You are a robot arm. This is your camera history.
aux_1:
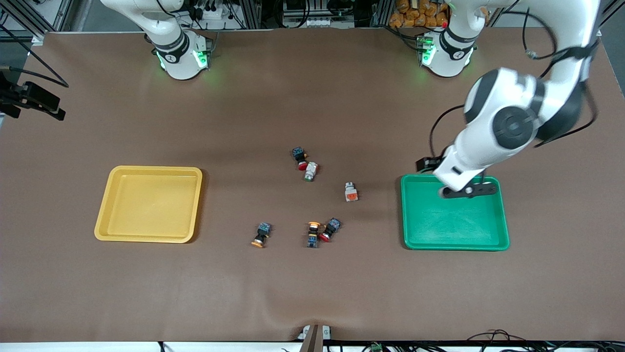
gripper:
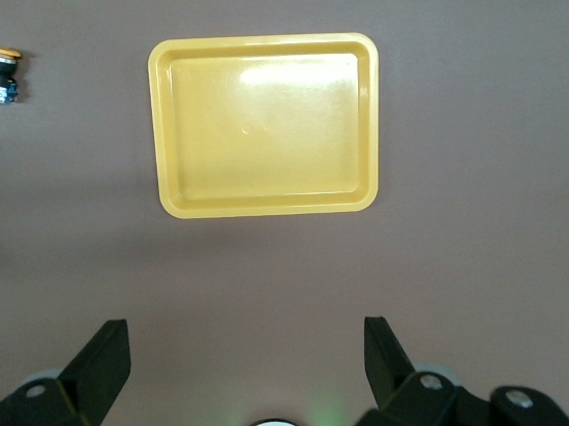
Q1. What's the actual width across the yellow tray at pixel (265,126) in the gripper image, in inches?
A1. ~13.1 inches.

